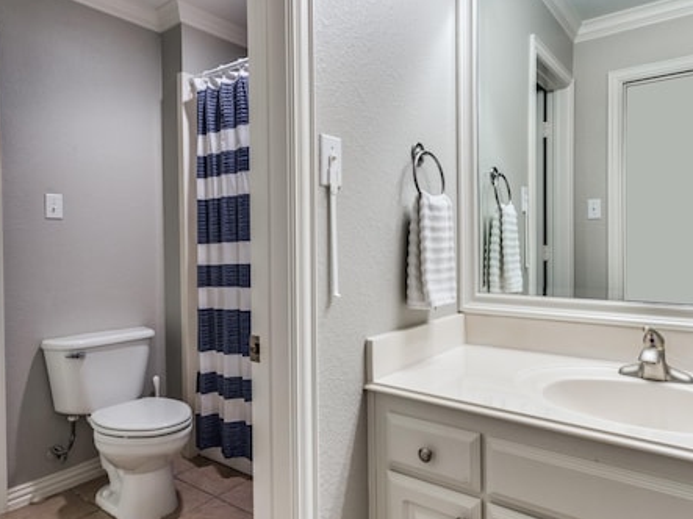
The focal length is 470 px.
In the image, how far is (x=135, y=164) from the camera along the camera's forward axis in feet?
8.11

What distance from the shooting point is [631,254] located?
1.31 m

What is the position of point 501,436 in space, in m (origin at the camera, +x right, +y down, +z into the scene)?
(0.32, 0.37, 0.97)

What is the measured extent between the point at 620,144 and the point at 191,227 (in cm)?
195

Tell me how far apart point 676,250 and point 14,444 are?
257 centimetres

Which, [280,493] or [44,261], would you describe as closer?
[280,493]

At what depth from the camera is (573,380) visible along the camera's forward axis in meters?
1.18

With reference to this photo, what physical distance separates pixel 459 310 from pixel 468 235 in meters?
0.26

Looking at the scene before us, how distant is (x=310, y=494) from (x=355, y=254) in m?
0.54

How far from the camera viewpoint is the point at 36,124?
7.00 ft

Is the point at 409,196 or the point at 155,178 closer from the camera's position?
the point at 409,196

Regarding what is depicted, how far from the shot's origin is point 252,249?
3.55ft

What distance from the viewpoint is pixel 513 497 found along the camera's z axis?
0.96 m

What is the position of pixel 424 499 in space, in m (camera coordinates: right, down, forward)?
(0.18, 0.54, 1.09)

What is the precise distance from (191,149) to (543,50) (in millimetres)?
1723

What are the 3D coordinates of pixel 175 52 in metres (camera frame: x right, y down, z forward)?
(-0.87, -1.06, 2.45)

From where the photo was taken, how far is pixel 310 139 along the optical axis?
3.36ft

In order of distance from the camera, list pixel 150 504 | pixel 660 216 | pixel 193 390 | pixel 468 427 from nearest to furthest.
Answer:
pixel 468 427 → pixel 660 216 → pixel 150 504 → pixel 193 390

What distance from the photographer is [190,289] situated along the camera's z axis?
2483 millimetres

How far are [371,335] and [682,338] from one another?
2.65 feet

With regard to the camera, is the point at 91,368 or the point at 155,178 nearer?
the point at 91,368

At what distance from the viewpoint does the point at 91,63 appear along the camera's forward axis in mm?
2289

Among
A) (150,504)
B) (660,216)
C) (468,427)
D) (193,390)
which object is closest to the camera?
(468,427)
